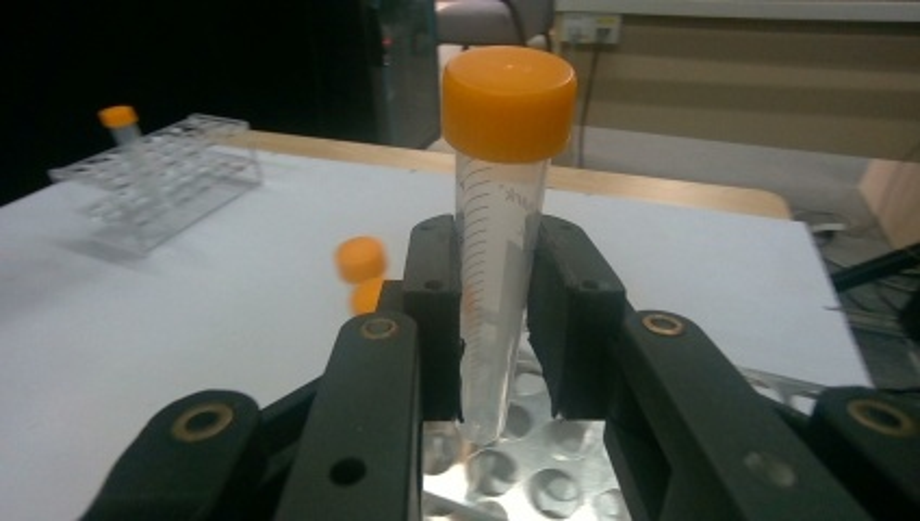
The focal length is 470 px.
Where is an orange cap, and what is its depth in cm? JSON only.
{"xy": [359, 255], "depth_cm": 19.4}
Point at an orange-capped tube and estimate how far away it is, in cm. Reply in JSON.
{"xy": [508, 83], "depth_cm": 6.3}
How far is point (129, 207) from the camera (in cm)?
40.6
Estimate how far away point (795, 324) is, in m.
0.327
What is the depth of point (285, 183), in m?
0.537
